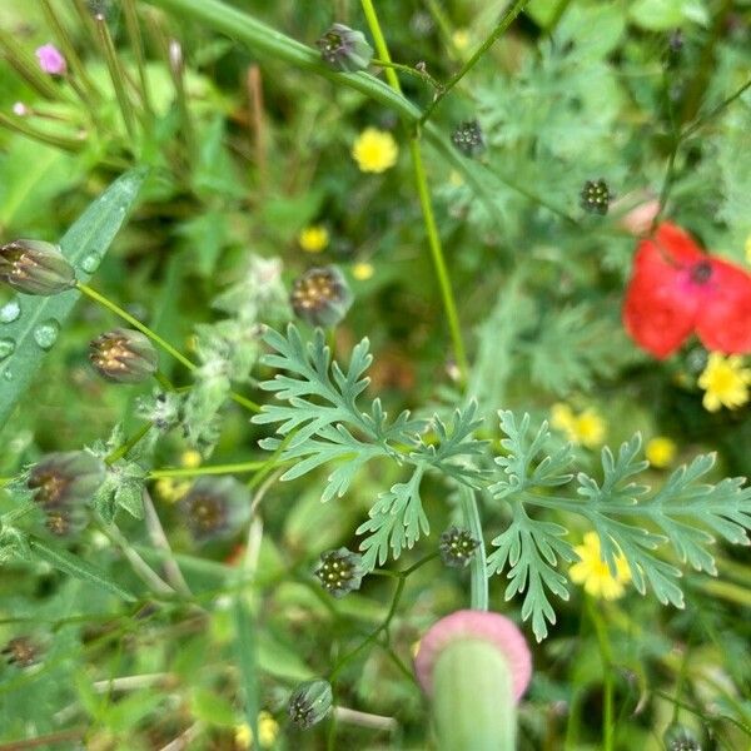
The dark flower bud cluster at (65,488) has a width of 0.4 in.
The true width of the narrow green leaf at (78,568) is 0.1 in.
Looking through the camera, the dark flower bud cluster at (65,488) is about 7.0 in away.
Of the red petal at (662,292) and the narrow green leaf at (78,568), the one farther from the camera is the red petal.
